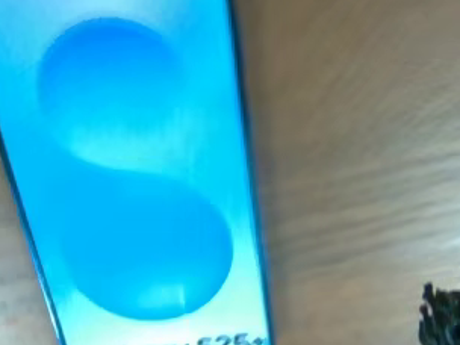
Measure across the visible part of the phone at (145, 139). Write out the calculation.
Real size ≈ 7.7 cm
Edges: (5, 162), (246, 124)
Size in the image = √((246 - 5)² + (162 - 124)²) = 244 px
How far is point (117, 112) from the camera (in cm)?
14.8
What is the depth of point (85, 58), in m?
0.14
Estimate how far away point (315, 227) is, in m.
0.17
